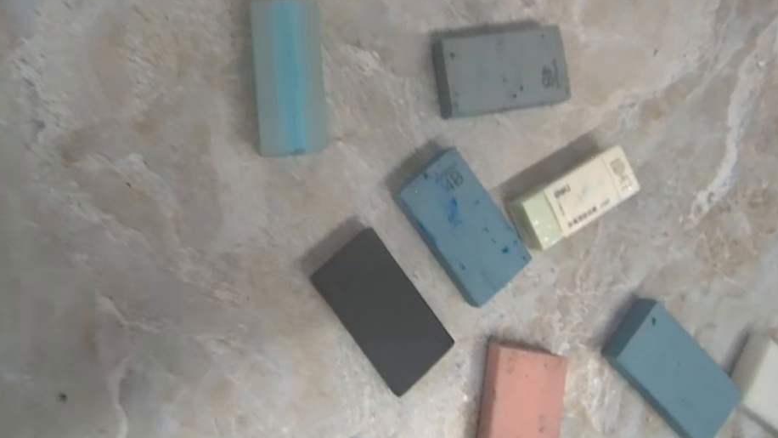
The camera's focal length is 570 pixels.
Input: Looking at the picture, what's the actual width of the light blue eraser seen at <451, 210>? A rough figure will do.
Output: About 1 inch.
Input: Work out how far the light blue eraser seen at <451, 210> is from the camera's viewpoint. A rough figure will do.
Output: About 7 inches.
